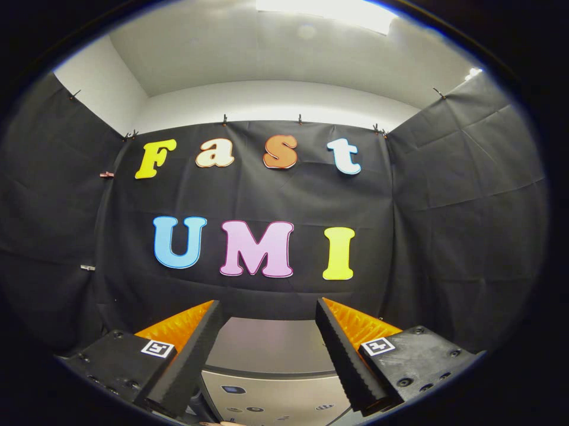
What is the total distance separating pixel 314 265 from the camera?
88.0 centimetres

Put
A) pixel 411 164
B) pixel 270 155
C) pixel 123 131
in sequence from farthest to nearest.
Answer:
pixel 123 131 → pixel 270 155 → pixel 411 164

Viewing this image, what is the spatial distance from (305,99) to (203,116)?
119.6 centimetres

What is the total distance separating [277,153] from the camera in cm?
107.1

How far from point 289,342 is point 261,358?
0.081 metres

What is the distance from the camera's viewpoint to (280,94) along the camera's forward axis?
1925 mm

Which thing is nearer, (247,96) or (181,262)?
(181,262)

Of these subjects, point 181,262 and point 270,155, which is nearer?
point 181,262

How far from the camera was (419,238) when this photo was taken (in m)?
0.729

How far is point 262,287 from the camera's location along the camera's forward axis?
2.753 ft

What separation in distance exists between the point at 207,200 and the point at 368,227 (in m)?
0.859

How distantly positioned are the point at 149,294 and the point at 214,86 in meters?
2.824

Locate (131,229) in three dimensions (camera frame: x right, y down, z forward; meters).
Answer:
(-0.899, 0.104, 0.887)

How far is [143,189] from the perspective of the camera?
0.972 metres

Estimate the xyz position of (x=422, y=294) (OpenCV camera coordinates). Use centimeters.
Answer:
(60.9, 39.3, 61.0)

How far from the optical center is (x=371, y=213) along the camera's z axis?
0.954 meters

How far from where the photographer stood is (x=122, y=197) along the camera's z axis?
3.106 ft

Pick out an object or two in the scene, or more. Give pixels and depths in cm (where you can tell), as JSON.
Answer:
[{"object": "washing machine", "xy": [268, 346], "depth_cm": 30.8}, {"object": "bright lamp", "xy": [325, 12]}]
